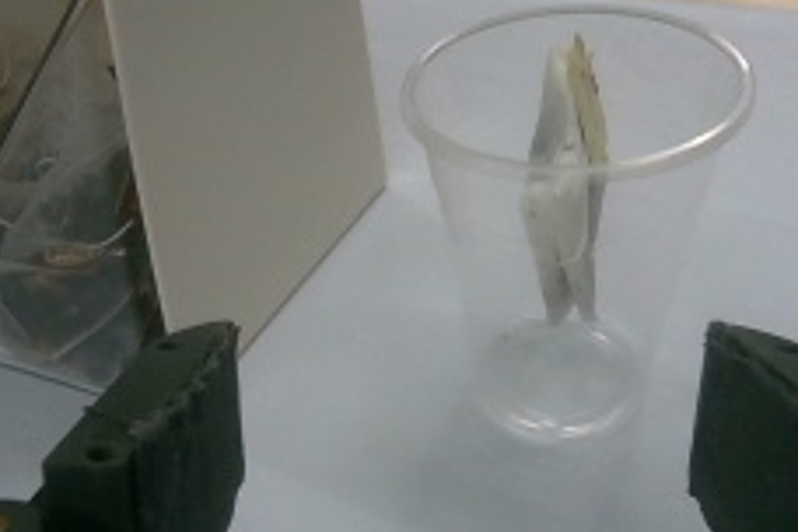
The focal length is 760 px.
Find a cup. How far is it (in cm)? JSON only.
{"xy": [572, 218], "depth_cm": 14.1}
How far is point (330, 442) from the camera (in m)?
0.214
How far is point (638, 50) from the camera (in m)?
0.173
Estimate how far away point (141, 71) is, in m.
0.175
